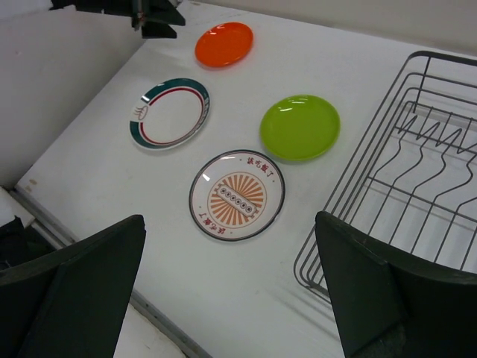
Q: Is the breadth of the lime plate seen at (300, 126) smaller than 12 in?
A: Yep
Q: What depth does the camera see the lime plate seen at (300, 126) at? Report lengths in inches. Number only.
A: 22.6
Q: Report the depth value at the orange plate seen at (226, 44). Report lengths in inches. Number only.
A: 29.0
Q: What's the spatial distance between the dish rack seen at (405, 190) and the lime plate seen at (300, 126)? Report lengths in inches. Number only.
A: 8.5
